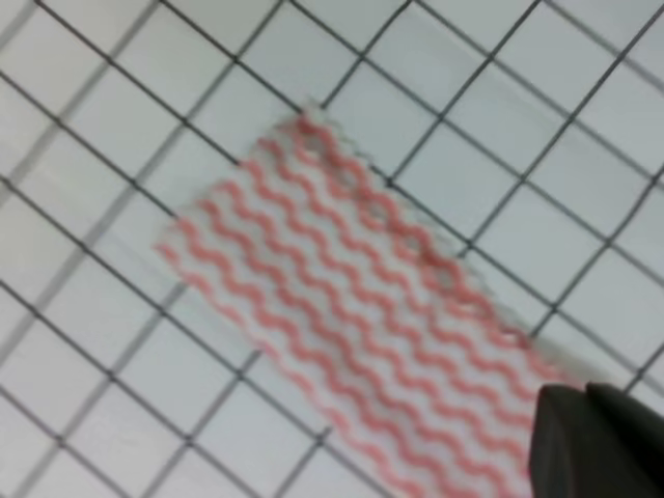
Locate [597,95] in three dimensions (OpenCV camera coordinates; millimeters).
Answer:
(132, -82, 305)

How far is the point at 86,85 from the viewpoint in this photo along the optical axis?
0.31m

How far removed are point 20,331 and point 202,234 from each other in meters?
0.10

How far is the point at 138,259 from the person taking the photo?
1.008ft

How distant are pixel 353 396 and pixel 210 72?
171 mm

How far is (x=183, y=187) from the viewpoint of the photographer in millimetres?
309

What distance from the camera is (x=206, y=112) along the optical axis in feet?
1.02

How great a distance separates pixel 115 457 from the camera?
30.3 centimetres

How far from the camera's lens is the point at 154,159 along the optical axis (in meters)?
0.31

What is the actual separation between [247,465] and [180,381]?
51mm

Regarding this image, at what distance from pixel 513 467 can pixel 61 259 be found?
234 mm

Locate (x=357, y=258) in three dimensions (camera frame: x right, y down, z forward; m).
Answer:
(0.017, -0.004, 0.296)

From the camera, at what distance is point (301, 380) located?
11.37 inches

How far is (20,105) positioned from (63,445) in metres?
0.17

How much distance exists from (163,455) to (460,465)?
5.47 inches

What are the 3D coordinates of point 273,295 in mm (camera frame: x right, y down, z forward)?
(-22, 13, 292)

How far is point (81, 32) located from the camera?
0.31 metres

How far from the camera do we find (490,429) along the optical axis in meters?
0.29
